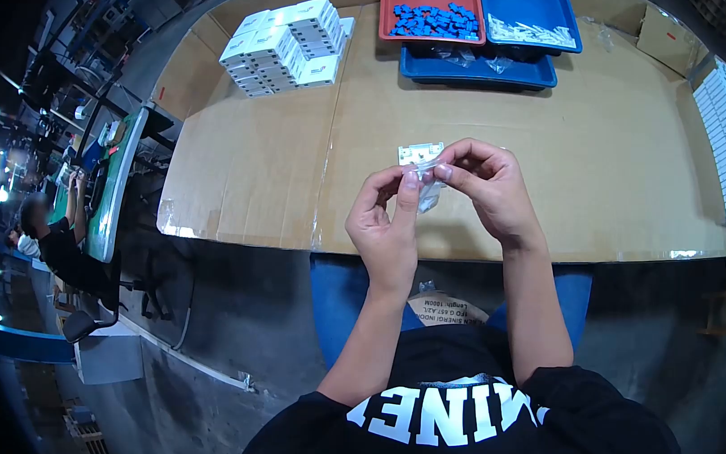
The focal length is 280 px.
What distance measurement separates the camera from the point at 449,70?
527mm

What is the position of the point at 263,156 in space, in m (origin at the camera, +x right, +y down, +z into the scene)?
(-0.244, -0.168, 0.624)

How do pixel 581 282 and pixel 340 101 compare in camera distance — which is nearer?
pixel 581 282

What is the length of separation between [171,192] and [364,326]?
2.424ft

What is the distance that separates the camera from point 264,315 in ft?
4.351

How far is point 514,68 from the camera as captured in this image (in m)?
0.494

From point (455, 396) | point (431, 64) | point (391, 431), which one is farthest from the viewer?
point (431, 64)

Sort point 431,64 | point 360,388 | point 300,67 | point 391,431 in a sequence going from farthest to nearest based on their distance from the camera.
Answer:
point 300,67 → point 431,64 → point 360,388 → point 391,431

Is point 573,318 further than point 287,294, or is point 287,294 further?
point 287,294

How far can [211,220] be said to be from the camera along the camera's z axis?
618 mm

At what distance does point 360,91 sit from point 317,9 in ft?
0.757

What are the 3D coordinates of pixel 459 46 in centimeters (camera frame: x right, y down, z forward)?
(21.8, -42.8, 52.4)

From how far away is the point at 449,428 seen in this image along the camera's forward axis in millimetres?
260

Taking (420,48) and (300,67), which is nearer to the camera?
(420,48)

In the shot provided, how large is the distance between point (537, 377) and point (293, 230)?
0.513 metres

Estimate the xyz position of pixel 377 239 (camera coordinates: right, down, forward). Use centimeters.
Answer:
(1.5, 1.3, 28.0)

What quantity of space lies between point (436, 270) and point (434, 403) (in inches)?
32.70

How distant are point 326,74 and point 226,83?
1.256ft

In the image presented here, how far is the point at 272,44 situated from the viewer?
0.487m

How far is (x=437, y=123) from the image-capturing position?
1.707 feet

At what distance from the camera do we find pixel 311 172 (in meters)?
0.574

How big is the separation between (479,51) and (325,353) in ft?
2.565

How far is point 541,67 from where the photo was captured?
0.479 meters
